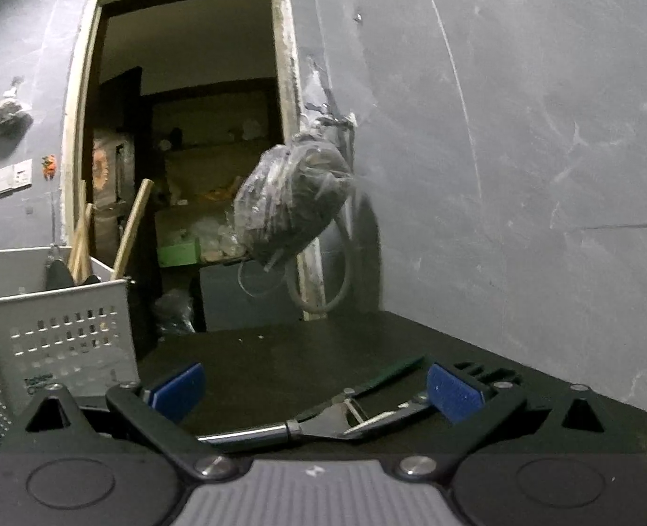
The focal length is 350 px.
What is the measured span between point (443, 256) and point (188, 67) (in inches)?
83.25

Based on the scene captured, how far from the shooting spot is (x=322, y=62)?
3.211 feet

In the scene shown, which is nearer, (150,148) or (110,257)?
(110,257)

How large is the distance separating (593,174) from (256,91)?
7.679 feet

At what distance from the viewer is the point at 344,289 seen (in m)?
0.910

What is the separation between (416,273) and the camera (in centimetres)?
60.2

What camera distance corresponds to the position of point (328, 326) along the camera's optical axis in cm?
65.7

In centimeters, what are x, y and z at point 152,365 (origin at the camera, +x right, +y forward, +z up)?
(-26.1, 47.3, -15.4)

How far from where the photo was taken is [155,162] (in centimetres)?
204.1

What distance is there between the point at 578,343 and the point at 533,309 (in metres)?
0.072

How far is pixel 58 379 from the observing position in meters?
0.156

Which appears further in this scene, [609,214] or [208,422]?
[208,422]

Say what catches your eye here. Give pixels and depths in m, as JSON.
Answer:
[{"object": "dark spatula", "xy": [58, 273], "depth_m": 0.200}, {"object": "black table", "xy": [265, 358], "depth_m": 0.485}, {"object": "open doorway", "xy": [189, 141], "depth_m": 2.130}, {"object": "steel handle", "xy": [312, 426], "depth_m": 0.256}, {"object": "basket", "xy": [53, 329], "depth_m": 0.159}, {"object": "plastic bag", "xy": [293, 202], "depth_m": 0.680}]

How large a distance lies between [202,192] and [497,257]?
6.774ft

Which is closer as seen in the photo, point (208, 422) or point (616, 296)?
point (616, 296)

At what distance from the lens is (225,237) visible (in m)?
2.149

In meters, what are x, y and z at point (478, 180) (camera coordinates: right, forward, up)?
(0.191, 0.396, 0.103)

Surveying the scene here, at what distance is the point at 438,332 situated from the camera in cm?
52.5
